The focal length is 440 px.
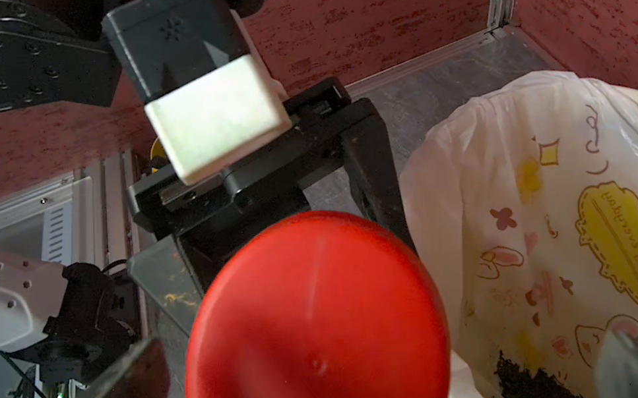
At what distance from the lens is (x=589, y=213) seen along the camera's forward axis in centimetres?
35.4

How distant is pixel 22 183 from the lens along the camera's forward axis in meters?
0.77

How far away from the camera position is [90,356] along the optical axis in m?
0.51

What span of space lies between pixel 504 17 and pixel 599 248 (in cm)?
60.5

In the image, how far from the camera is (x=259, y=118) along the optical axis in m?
0.12

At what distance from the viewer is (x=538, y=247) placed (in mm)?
369

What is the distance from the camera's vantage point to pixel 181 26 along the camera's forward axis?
116 millimetres

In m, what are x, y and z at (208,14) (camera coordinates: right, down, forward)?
(-0.029, -0.046, 0.116)

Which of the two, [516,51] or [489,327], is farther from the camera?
[516,51]

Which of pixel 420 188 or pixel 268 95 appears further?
pixel 420 188

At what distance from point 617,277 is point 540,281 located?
63mm

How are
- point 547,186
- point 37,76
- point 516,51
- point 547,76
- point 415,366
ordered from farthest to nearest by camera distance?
point 516,51 > point 547,186 > point 547,76 > point 37,76 > point 415,366

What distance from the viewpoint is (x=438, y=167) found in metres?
0.30

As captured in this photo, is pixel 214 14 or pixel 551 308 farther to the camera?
pixel 551 308

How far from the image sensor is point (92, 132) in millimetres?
740

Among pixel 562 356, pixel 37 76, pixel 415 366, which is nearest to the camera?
pixel 415 366

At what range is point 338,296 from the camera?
0.376ft

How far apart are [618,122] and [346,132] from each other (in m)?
0.24

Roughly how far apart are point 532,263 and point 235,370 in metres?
0.33

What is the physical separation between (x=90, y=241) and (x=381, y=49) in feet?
1.79

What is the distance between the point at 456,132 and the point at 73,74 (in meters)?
0.24

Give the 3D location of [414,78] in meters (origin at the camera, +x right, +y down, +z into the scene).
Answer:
(0.174, -0.205, 0.767)

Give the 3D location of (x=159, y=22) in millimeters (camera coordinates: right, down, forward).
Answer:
(-41, -43, 115)
